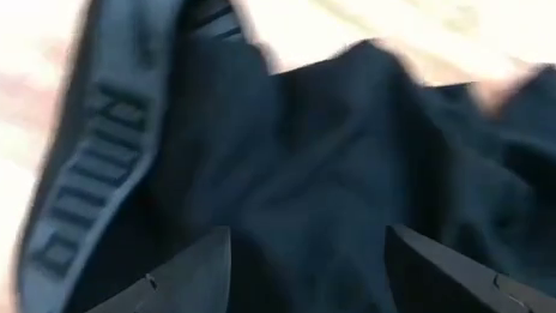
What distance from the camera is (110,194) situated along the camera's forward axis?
0.135 m

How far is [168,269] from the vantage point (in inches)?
2.98

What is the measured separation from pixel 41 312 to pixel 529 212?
0.612 feet

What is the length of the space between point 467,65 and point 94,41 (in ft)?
0.488

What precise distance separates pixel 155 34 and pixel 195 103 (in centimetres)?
2.8

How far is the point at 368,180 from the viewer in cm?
14.3

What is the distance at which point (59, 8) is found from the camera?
0.150 m

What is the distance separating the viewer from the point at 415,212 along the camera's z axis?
14.3cm

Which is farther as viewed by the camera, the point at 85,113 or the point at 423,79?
the point at 423,79

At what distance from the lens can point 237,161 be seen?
137 millimetres

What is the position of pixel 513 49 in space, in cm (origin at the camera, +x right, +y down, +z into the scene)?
(10.1, -4.6, 16.8)

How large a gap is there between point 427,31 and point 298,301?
120 millimetres

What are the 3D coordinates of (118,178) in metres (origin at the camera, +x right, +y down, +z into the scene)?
(-0.056, 0.008, 0.136)

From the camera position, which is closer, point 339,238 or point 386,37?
point 339,238

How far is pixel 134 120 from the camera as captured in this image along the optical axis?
0.450 feet

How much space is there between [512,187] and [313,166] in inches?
3.11

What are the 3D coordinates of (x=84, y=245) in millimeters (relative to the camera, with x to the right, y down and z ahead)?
(-67, 31, 132)

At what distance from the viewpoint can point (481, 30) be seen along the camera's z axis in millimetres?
165

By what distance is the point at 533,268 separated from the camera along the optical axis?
0.148 metres

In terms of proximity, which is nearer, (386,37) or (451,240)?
(451,240)

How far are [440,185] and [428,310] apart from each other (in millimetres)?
69
